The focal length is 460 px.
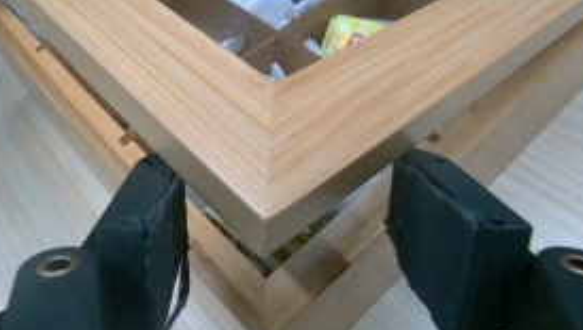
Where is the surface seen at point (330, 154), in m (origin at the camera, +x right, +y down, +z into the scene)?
(0.007, -0.002, 0.080)

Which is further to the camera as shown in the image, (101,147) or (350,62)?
(101,147)

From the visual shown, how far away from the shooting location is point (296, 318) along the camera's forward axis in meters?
0.12

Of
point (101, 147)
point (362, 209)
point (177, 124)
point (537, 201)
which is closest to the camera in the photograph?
point (177, 124)

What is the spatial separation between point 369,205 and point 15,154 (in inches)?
8.43

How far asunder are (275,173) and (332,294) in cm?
5.6

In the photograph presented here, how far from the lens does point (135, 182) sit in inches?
3.24

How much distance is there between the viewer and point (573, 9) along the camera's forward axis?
0.13 meters

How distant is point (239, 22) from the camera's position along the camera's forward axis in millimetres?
189

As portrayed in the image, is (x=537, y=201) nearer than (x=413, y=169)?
No

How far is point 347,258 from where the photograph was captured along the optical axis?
0.12m

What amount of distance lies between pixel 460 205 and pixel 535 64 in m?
0.11

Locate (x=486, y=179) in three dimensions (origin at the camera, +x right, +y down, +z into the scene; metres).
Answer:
(0.082, 0.006, 0.205)

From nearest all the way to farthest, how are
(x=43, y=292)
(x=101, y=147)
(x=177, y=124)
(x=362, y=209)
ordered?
1. (x=43, y=292)
2. (x=177, y=124)
3. (x=362, y=209)
4. (x=101, y=147)

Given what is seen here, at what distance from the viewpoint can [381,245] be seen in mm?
125

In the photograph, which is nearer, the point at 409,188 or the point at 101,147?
the point at 409,188

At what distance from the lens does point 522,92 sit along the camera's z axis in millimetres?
153

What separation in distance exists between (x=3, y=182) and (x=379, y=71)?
22.1 centimetres

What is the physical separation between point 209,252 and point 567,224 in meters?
0.17

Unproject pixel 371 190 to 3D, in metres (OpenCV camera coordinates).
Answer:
(0.020, 0.006, 0.119)

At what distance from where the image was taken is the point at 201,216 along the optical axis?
0.381ft

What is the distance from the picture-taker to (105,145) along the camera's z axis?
147 mm

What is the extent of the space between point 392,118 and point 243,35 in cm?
11.8
